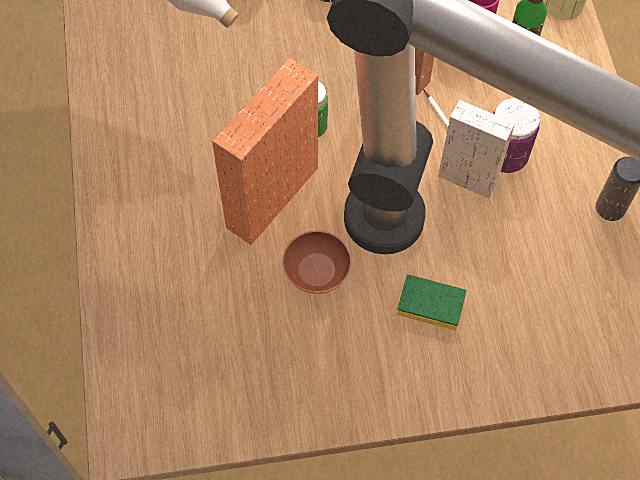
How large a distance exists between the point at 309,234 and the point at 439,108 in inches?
14.10

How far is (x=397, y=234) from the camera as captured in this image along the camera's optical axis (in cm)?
178.5

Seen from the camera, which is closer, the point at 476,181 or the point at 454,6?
the point at 454,6

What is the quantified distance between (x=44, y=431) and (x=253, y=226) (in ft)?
1.694

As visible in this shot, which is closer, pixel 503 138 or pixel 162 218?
pixel 503 138

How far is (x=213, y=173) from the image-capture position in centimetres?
187.7

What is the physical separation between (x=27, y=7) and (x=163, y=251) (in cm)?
160.6

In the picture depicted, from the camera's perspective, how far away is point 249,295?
1771 millimetres

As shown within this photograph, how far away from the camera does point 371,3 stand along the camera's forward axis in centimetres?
125.9

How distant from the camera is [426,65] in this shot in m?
1.889

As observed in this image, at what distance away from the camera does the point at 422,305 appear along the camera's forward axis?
1736mm

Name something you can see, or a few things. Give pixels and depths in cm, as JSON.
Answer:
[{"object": "box", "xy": [268, 150], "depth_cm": 163.2}, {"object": "sponge", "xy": [431, 302], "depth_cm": 173.9}]

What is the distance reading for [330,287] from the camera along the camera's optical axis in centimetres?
176.2

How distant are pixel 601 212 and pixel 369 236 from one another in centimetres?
40.5

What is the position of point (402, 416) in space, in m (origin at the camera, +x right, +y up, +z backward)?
(0.130, -0.278, -1.679)

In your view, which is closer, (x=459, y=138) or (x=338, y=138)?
(x=459, y=138)

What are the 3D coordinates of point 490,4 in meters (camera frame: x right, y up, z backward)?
(0.324, 0.448, -2.025)

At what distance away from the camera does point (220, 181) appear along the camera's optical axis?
5.507 ft
